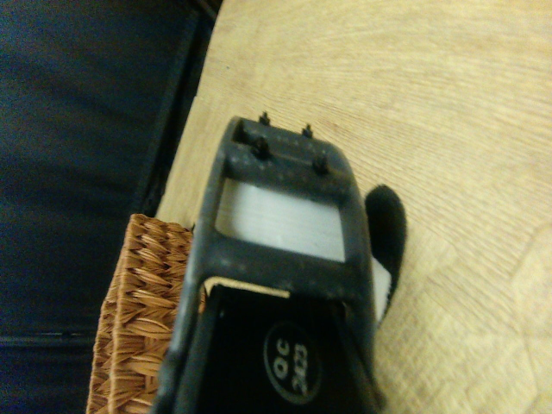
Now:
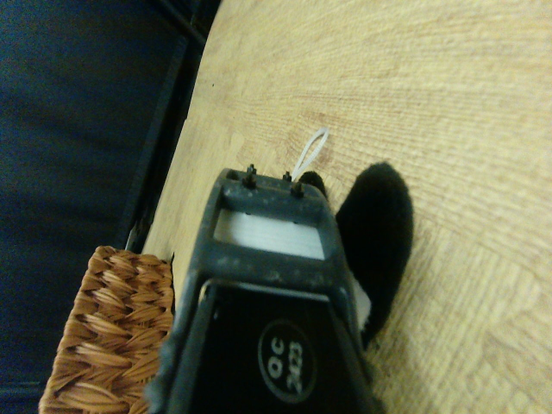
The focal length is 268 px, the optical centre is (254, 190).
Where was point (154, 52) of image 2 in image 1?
[166, 25]
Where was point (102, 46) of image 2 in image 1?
[115, 17]
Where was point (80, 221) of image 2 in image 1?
[95, 188]
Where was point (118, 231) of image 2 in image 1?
[133, 201]
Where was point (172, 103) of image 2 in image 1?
[182, 79]
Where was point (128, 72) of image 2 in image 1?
[140, 45]
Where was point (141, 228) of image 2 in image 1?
[151, 197]
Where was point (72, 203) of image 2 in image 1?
[87, 172]
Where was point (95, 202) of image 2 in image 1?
[109, 171]
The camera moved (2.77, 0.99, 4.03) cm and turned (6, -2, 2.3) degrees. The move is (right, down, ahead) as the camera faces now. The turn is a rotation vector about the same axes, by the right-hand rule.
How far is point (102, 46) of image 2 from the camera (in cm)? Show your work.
Match in image 1: (115, 17)
Lens distortion: small
Without the rotation = (115, 17) rotated by (-6, 2, -2.3) degrees = (128, 62)
Shift in x = 128 - 102 = 26 px
Pixels from centre = 128 - 254 = -126 px
Depth = (focal length × move right - pixels from centre × move ahead) / shift = (268 × 2.77 - (-126) × 4.03) / 26 = (742.36 - (-507.78)) / 26 = 1250.14 / 26 = 48.1 cm
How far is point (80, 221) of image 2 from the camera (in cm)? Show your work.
Match in image 1: (95, 188)
Lens distortion: too large to triangulate
Depth ≈ 51.1 cm
